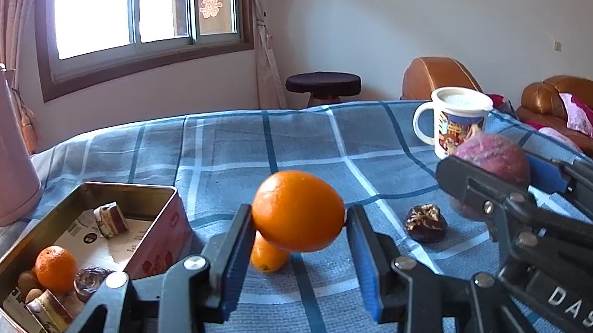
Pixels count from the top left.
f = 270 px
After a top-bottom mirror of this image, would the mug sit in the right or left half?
right
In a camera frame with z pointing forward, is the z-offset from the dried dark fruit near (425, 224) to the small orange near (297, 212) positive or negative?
negative
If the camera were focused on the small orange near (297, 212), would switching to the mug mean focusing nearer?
no
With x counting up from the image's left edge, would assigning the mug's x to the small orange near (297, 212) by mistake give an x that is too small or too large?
too large
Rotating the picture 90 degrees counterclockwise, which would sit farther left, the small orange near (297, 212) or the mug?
the mug
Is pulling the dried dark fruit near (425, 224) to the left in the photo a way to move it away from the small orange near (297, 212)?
no
